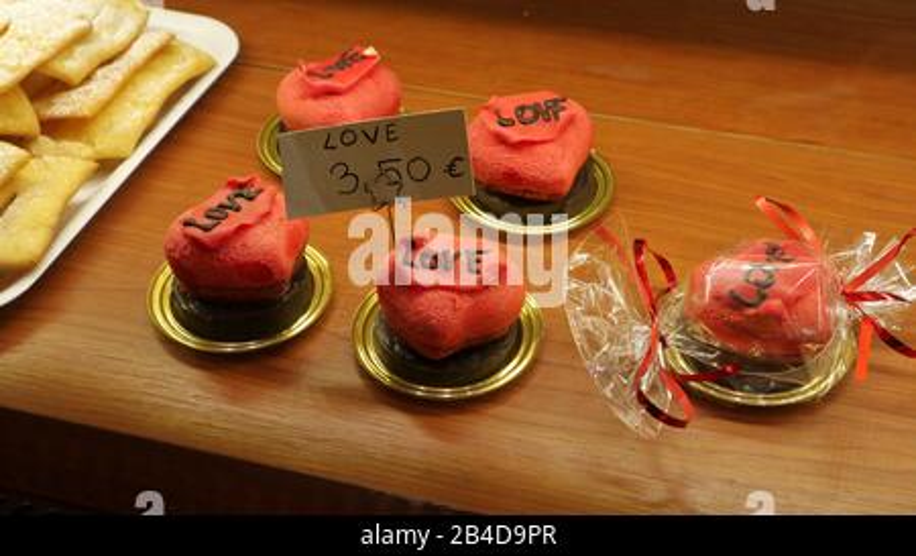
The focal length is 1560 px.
> open gripper how much for the red heart-shaped cake located at x=766, y=300 (inches)?
2.5 inches
> What's your best estimate of how long the gold foil saucer located at x=448, y=369 is (inches)?
3.2 inches
> How long is the white price card located at x=375, y=163 from one end to the other (inches)?
3.2 inches
